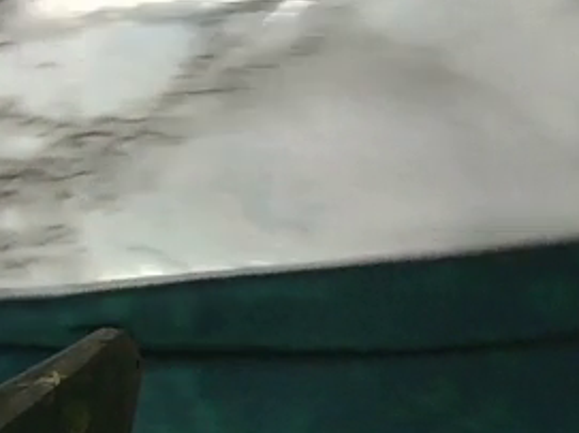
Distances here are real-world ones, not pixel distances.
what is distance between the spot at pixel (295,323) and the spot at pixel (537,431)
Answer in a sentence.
The actual distance between the spot at pixel (295,323) and the spot at pixel (537,431) is close to 2.9 inches.

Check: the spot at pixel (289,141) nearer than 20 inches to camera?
yes

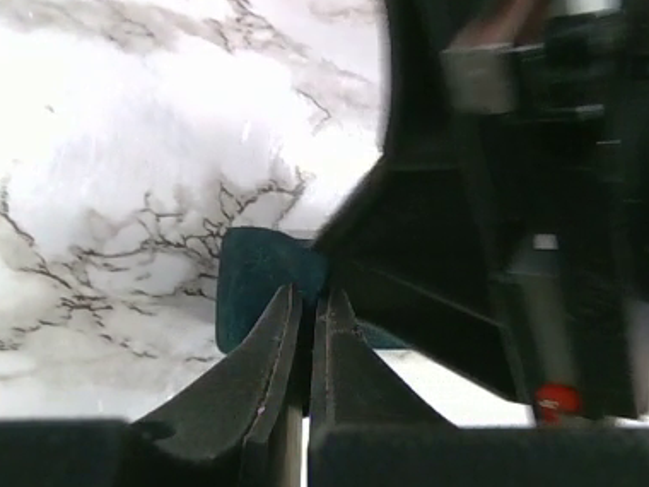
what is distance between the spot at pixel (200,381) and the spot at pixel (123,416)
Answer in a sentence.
The actual distance between the spot at pixel (200,381) and the spot at pixel (123,416) is close to 5.3 inches.

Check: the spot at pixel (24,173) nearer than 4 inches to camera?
no

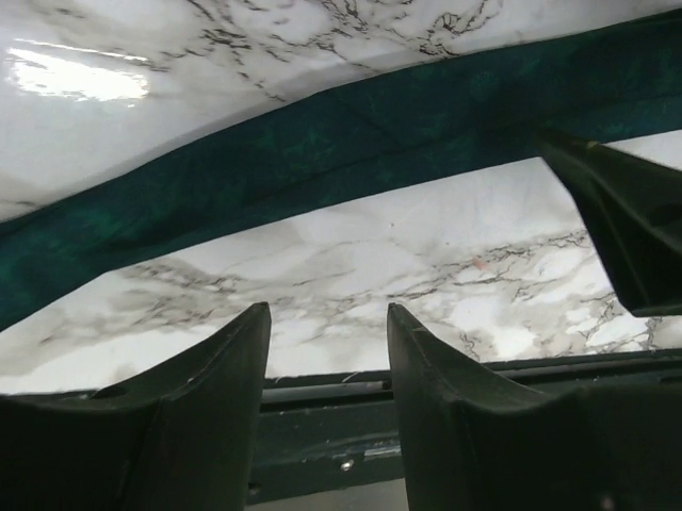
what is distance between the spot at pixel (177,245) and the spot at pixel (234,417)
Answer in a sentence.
The actual distance between the spot at pixel (177,245) and the spot at pixel (234,417) is close to 3.7 inches.

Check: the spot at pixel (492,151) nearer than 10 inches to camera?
yes

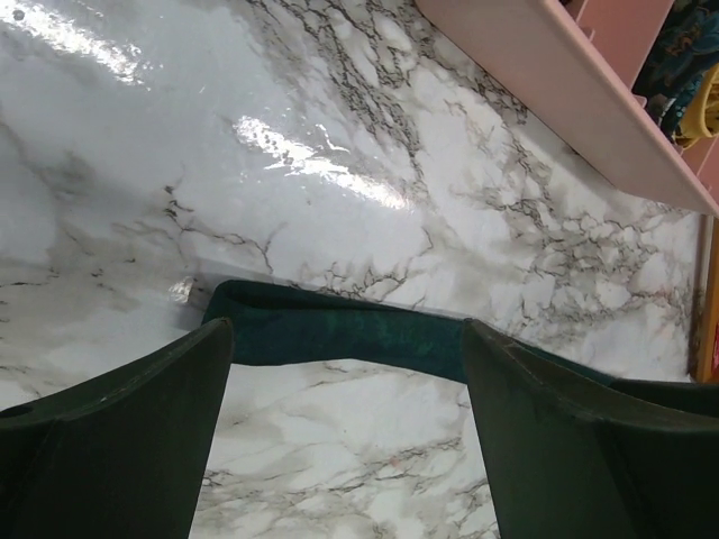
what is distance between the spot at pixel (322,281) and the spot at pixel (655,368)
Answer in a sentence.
The actual distance between the spot at pixel (322,281) and the spot at pixel (655,368) is close to 20.6 inches.

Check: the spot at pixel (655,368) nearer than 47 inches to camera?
yes

